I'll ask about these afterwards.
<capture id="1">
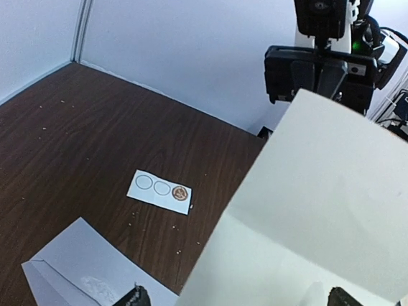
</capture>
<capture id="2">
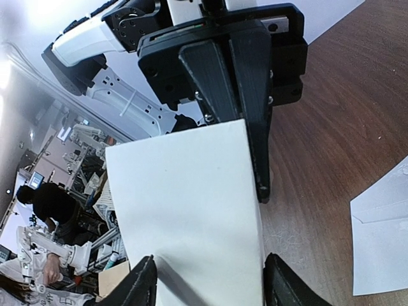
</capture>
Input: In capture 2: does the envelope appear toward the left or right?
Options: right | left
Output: right
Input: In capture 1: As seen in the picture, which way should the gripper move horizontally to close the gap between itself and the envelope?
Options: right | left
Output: left
